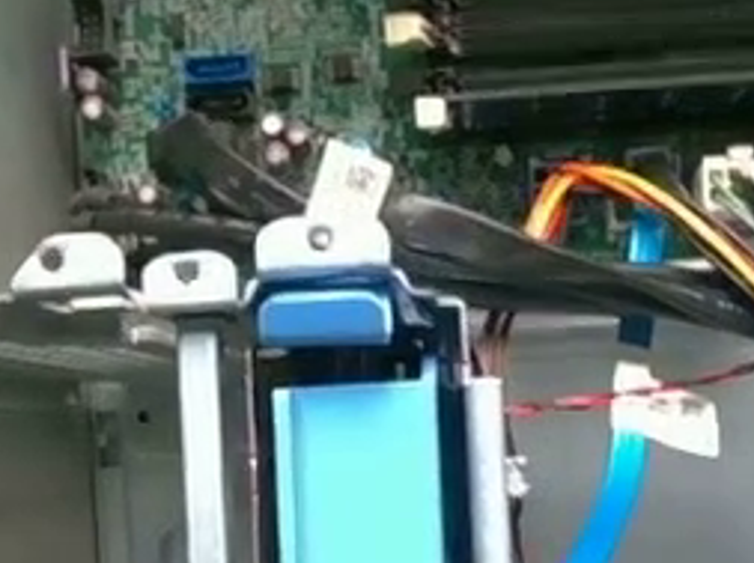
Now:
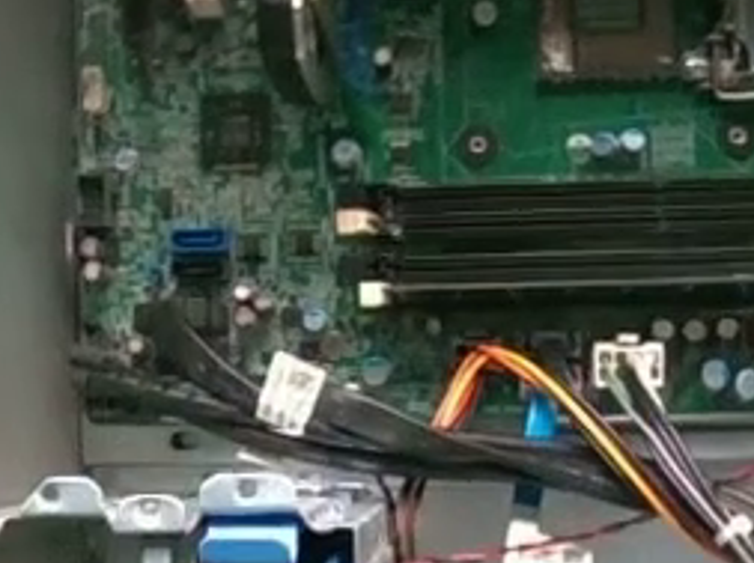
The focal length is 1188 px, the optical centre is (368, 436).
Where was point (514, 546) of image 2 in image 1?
[624, 391]
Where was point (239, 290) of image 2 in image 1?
[269, 124]
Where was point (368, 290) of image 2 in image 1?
[425, 106]
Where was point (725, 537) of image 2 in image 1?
out of view
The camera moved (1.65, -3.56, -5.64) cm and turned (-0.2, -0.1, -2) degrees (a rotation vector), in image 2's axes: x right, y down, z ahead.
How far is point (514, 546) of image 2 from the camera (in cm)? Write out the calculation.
In image 1: (624, 391)
Lens distortion: small
Corrected for the turn = (624, 391) rotated by (0.2, 0.1, 2) degrees = (628, 396)
Parallax in y = 396 − 546 = -150 px
Pixels from centre = 396 − 436 = -40 px
Depth = (focal length × move down − pixels from centre × move ahead) ÷ parallax = (1188 × (-3.56) − (-40) × (-5.64)) ÷ (-150) = (-4229.28 − 225.6) ÷ (-150) = -4454.88 ÷ (-150) = 29.7 cm
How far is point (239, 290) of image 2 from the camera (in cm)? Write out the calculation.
In image 1: (269, 124)
Lens distortion: small
Corrected for the turn = (269, 124) rotated by (0.2, 0.1, 2) degrees = (282, 116)
Parallax in y = 116 − 290 = -174 px
Pixels from centre = 116 − 436 = -320 px
Depth = (focal length × move down − pixels from centre × move ahead) ÷ parallax = (1188 × (-3.56) − (-320) × (-5.64)) ÷ (-174) = (-4229.28 − 1804.8) ÷ (-174) = -6034.08 ÷ (-174) = 34.7 cm
